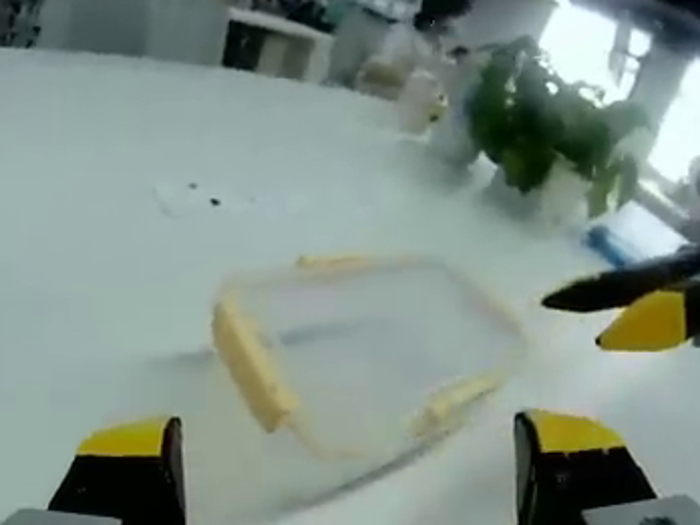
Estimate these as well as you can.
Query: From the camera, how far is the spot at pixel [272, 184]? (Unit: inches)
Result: The camera is 18.4 in from the spot at pixel [272, 184].
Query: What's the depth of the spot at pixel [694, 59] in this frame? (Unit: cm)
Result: The depth is 315.2 cm.
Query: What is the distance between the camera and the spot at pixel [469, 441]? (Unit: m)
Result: I'd say 0.260 m.
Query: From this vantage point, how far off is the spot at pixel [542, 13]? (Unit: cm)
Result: About 442.7 cm from the camera.
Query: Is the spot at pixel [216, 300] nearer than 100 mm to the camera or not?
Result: No.
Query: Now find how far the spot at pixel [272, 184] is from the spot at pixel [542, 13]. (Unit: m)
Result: Just about 5.648 m.
